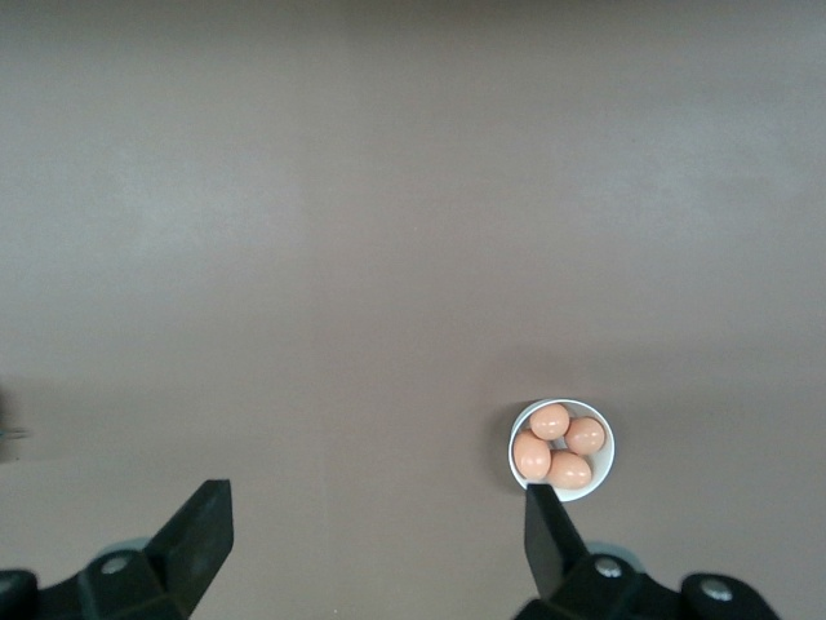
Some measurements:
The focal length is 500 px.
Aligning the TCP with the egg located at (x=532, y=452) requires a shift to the right.
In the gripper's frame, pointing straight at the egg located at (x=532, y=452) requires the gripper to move down.
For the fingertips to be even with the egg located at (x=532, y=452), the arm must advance 0.379 metres.
